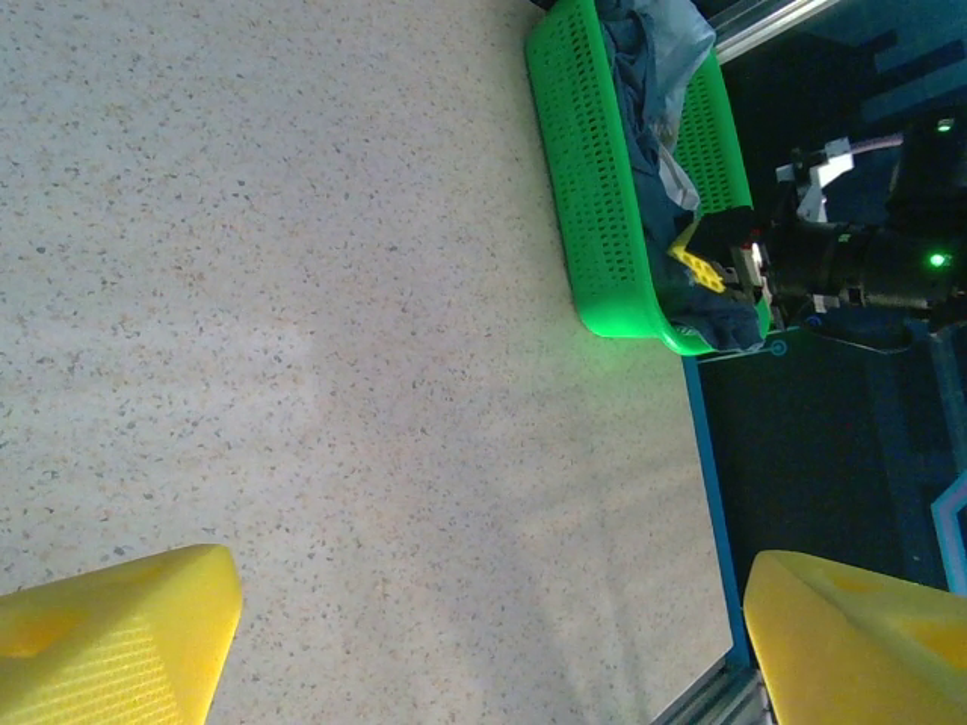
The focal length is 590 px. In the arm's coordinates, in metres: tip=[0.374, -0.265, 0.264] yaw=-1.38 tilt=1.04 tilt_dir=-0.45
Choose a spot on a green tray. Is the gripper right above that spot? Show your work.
Green tray: at (615, 301)
Where the gripper would land: (98, 547)
Gap right in the picture: about 0.330 m
Gap up in the picture: about 0.199 m
Picture right, in the arm's axes = (cos(yaw), sin(yaw)) = (cos(-1.38), sin(-1.38)) = (0.190, -0.982)
Picture up, in the arm's axes = (-sin(yaw), cos(yaw)) = (0.982, 0.190)
Move = gap right * picture right + gap up * picture up = 0.330 * (0.190, -0.982) + 0.199 * (0.982, 0.190) = (0.258, -0.286) m
New position = tip + move = (0.374, -0.265) + (0.258, -0.286) = (0.632, -0.551) m
Length of the move = sqrt(0.258^2 + (-0.286)^2) = 0.385 m
Lined up (within 0.02 m)? 0.385 >= 0.02, so no
